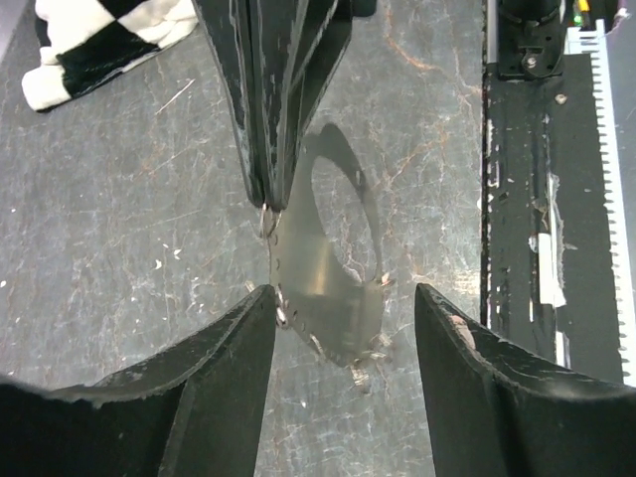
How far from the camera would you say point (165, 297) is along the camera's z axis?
47.9cm

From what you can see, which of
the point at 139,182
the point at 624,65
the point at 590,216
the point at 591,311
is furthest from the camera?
the point at 139,182

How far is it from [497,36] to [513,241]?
254mm

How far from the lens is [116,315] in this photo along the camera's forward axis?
1.593 ft

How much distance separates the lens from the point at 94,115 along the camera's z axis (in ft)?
1.960

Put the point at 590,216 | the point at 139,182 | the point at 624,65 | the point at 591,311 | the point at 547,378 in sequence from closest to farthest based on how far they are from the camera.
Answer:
the point at 547,378 < the point at 591,311 < the point at 590,216 < the point at 624,65 < the point at 139,182

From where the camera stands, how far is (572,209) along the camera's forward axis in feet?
1.328

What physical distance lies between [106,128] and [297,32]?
546mm

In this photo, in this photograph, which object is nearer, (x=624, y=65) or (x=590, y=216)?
(x=590, y=216)

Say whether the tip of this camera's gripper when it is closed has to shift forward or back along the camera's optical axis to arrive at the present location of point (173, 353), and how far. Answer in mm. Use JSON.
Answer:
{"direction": "back", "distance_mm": 55}

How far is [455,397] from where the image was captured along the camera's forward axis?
0.299 ft

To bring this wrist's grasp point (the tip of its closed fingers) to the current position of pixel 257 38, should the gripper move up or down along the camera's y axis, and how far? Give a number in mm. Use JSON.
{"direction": "up", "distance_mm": 75}

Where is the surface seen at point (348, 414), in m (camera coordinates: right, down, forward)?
(0.028, 0.163, 0.394)

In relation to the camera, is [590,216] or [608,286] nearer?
[608,286]

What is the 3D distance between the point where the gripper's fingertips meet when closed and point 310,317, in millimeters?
291

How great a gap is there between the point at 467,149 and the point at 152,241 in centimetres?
36.9

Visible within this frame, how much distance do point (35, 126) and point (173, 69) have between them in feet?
0.685

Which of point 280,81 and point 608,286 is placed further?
point 608,286

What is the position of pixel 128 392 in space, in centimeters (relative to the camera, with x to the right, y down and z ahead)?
(-2.9, 2.4, 6.8)

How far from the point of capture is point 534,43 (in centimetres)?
46.3

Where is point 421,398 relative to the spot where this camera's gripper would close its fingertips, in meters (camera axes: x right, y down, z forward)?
(0.086, 0.127, 0.235)

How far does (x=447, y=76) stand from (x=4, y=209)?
22.83 inches

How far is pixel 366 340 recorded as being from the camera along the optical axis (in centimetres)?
41.3

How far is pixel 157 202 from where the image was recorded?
0.525m

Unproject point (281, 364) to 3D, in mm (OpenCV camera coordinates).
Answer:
(-35, 124, 425)

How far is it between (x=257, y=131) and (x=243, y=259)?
35.0 cm

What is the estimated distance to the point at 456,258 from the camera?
1.371 ft
